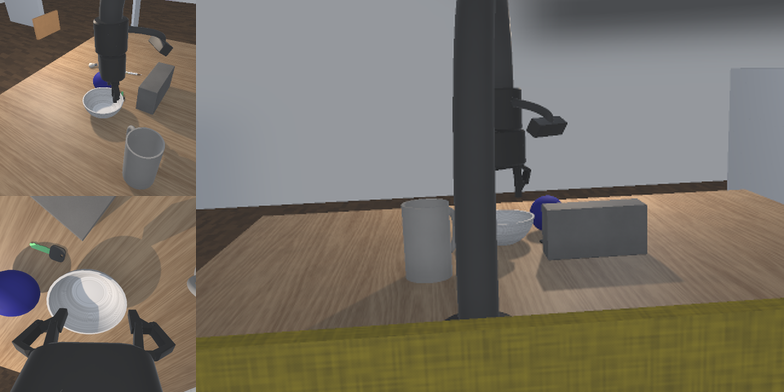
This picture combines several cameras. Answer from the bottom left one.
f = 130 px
How far do the fingertips need to slide left or right to match up with the ball seen at (11, 293)?
(A) right: 10.7 centimeters
(B) left: 10.7 centimeters
(B)
Robot, how far forward along the gripper's pointing direction is the ball seen at (11, 293) from your fingertips?
1.9 centimeters
